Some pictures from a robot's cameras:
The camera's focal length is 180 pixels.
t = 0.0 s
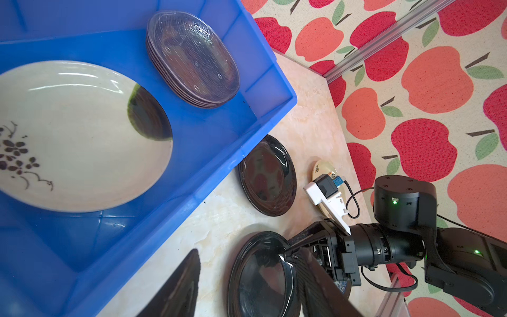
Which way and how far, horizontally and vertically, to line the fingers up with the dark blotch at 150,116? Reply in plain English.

Centering the claw on the dark blotch at 150,116 means moving it 12.4 cm to the left and 2.8 cm up.

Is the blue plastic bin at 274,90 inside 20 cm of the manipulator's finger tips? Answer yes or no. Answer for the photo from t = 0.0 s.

No

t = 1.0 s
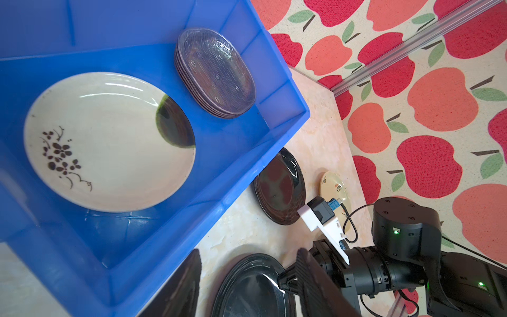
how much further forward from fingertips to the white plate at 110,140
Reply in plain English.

Along the gripper's pointing direction, the white plate at 110,140 lies ahead of the fingertips by 12.5 cm.

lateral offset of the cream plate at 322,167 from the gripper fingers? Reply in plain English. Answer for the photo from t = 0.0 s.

I need to move sideways to line up with the cream plate at 322,167, and the move is 20.5 cm to the right.

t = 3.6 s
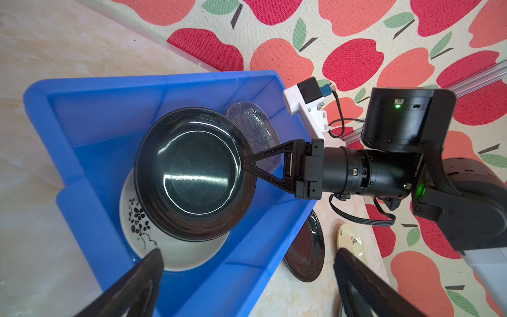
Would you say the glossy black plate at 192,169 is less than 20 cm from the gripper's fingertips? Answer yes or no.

Yes

